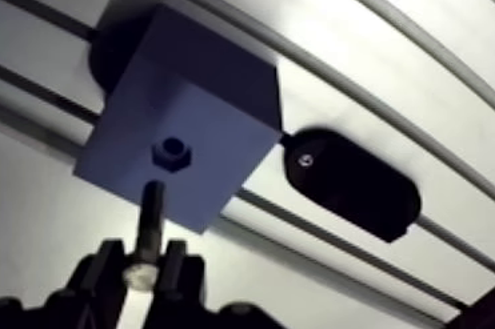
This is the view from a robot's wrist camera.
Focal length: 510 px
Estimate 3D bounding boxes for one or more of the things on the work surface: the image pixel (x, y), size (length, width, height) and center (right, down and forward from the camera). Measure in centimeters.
- black oval plastic part: [327, 168]; [9.7, 3.9, 3.3]; [6.7, 1.3, 30.7] cm

